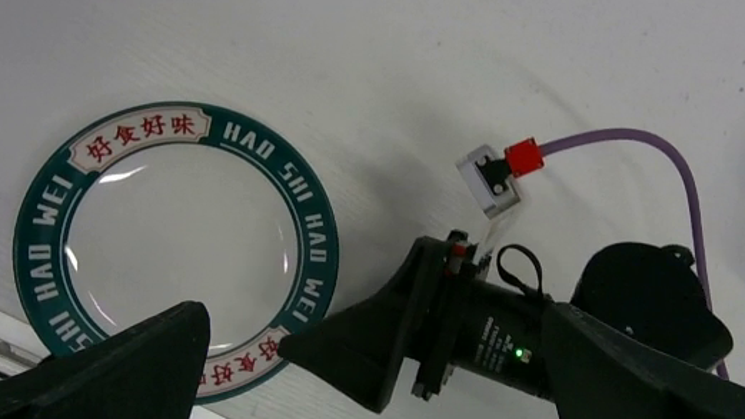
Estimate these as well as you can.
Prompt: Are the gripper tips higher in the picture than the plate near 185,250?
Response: no

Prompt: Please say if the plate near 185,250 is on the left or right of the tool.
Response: left

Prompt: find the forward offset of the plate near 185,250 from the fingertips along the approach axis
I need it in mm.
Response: 155 millimeters

